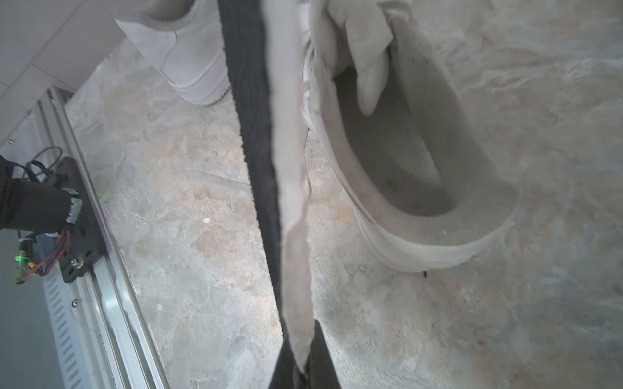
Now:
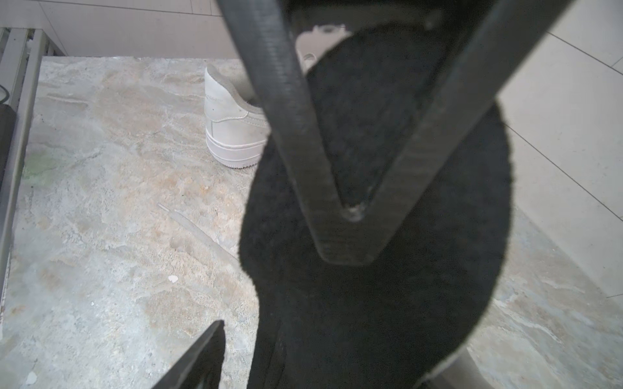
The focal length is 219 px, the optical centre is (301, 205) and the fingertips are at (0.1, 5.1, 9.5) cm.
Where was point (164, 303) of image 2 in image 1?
[208, 239]
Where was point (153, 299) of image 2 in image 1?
[200, 240]
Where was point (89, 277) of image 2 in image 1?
[159, 242]
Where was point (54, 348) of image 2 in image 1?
[162, 288]
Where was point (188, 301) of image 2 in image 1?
[222, 231]
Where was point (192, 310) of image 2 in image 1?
[228, 236]
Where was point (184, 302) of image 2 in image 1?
[220, 233]
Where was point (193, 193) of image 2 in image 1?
[194, 147]
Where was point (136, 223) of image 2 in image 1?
[168, 193]
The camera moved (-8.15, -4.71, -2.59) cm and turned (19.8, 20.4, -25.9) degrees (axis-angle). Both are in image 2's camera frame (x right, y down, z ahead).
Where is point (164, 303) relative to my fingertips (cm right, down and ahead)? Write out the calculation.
Same point in image 1: (208, 239)
Lens distortion: small
Corrected for the turn = (208, 239) rotated by (-19.8, -20.4, 25.9) degrees = (49, 258)
Shift in x = 49 - 164 = -115 px
Pixels from centre = 49 - 301 = -252 px
Depth = (focal length * move right - pixels from centre * move ahead) / shift = (219 * (-8.15) - (-252) * (-2.59)) / (-115) = (-1784.85 - 652.68) / (-115) = -2437.53 / (-115) = 21.2 cm
Right of the camera ~ -13.3 cm
Down from the camera ~ 8.7 cm
From the fingertips = (right, down, depth) - fingertips = (-13.3, 8.7, 21.2) - (0.1, 5.1, 9.5) = (-13.4, 3.6, 11.7) cm
Between the fingers? no
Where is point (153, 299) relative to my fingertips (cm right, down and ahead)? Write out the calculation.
Same point in image 1: (200, 240)
Lens distortion: small
Corrected for the turn = (200, 240) rotated by (-19.8, -20.4, 25.9) degrees = (35, 254)
Shift in x = 35 - 153 = -118 px
Pixels from centre = 35 - 301 = -266 px
Depth = (focal length * move right - pixels from centre * move ahead) / shift = (219 * (-8.15) - (-266) * (-2.59)) / (-118) = (-1784.85 - 688.94) / (-118) = -2473.79 / (-118) = 21.0 cm
Right of the camera ~ -14.2 cm
Down from the camera ~ 8.3 cm
From the fingertips = (right, down, depth) - fingertips = (-14.2, 8.3, 21.0) - (0.1, 5.1, 9.5) = (-14.3, 3.2, 11.5) cm
Between the fingers? no
